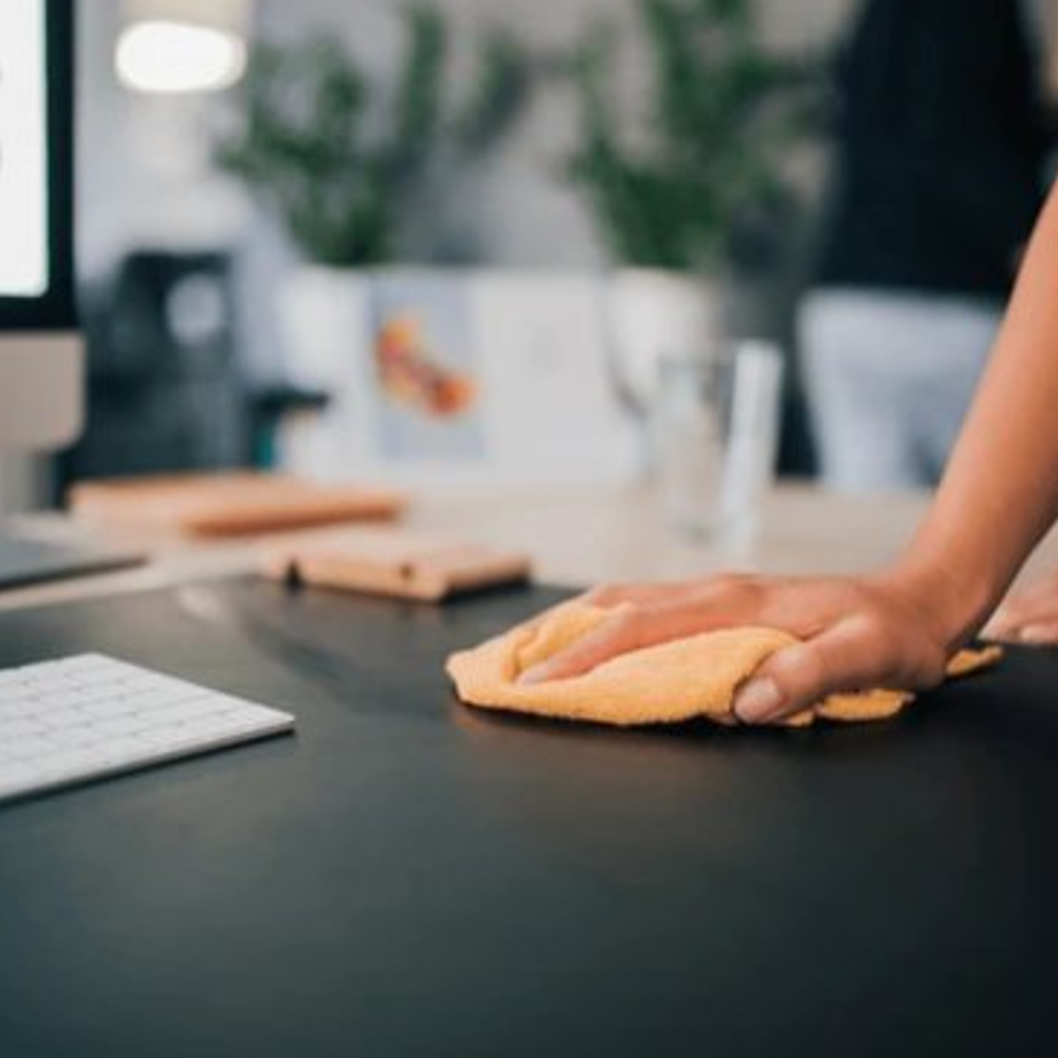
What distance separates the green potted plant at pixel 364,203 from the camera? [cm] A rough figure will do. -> Somewhere near 295 cm.
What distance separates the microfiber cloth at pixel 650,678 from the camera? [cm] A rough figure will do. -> Somewhere near 94 cm.
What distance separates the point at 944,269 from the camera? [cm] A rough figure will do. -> Somewhere near 207 cm.
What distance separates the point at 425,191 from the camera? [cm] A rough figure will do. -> Somewhere near 316 cm.
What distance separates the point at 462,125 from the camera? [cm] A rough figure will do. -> Somewhere near 309 cm.
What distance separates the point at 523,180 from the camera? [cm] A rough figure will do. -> Somewhere near 307 cm.
